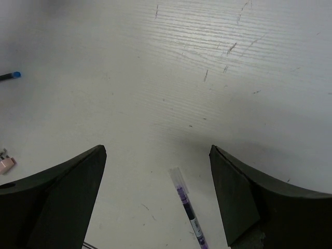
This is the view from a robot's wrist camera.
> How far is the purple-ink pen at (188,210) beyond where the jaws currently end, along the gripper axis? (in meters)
approximately 0.015 m
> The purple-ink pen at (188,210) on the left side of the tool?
no
